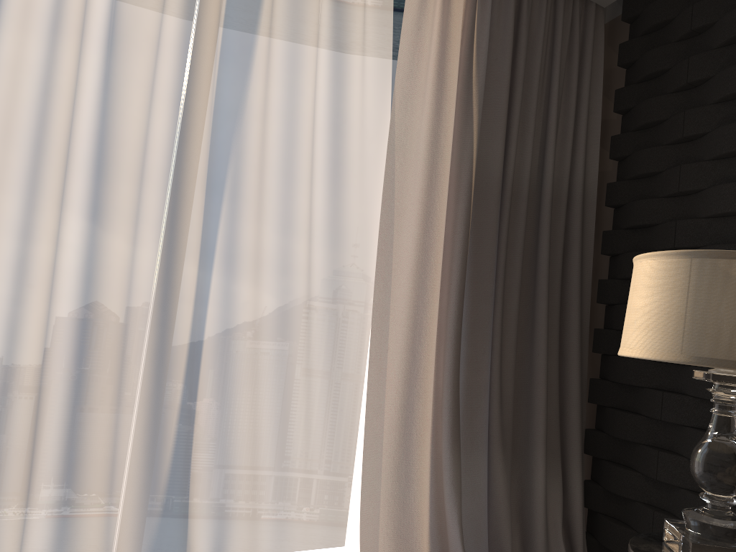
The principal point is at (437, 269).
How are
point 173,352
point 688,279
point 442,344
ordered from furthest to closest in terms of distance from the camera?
1. point 442,344
2. point 173,352
3. point 688,279

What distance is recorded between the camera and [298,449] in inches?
78.9

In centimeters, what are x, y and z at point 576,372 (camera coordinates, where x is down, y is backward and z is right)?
(41, -250, 55)

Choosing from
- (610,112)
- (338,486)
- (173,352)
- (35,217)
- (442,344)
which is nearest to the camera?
(35,217)

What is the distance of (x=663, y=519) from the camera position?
210cm

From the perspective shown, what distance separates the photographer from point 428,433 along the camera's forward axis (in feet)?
7.05

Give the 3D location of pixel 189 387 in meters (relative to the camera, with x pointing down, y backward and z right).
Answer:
(0.33, -1.80, -0.71)

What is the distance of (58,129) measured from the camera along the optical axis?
1.62m

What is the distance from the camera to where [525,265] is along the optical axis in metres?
2.55

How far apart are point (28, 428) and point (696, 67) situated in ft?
7.65

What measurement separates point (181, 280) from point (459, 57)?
1320 mm

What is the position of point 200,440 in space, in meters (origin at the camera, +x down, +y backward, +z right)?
(0.51, -1.89, -0.71)

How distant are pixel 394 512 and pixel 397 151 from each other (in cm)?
124

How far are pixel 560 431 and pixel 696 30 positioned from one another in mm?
1592

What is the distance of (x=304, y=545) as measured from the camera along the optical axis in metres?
2.03

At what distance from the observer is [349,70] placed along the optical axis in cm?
211

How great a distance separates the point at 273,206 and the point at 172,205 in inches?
11.9

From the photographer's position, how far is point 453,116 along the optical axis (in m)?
2.29

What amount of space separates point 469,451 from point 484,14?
1.62m

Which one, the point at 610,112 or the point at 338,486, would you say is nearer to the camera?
the point at 338,486

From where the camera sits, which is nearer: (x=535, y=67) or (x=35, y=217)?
(x=35, y=217)

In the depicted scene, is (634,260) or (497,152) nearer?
(634,260)

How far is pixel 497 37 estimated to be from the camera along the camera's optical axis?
2.45 m
